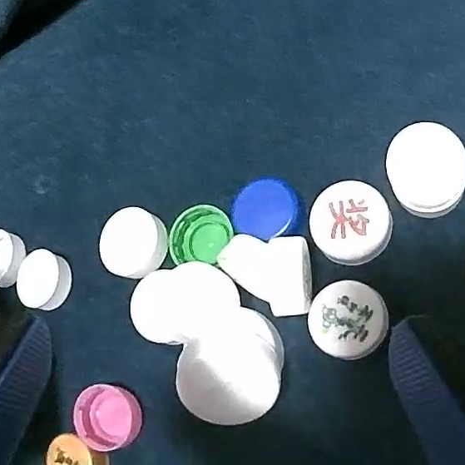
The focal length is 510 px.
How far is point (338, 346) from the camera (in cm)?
16.5
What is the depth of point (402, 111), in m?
0.19
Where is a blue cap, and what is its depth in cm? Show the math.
Position in the image: (264, 212)
Endpoints: (232, 219), (298, 198)
Apparent size = √((298 − 232)² + (219 − 198)²) = 69 px
Physical size ≈ 2.6 cm
Distance = focal length × physical size ÷ apparent size = 510 × 2.6 ÷ 69 = 19.2 cm
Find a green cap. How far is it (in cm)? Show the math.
Position in the image: (200, 231)
Endpoints: (201, 205), (201, 261)
Apparent size = 261 − 205 = 56 px
Physical size ≈ 2.2 cm
Distance = focal length × physical size ÷ apparent size = 510 × 2.2 ÷ 56 = 20.0 cm
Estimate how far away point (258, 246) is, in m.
0.18
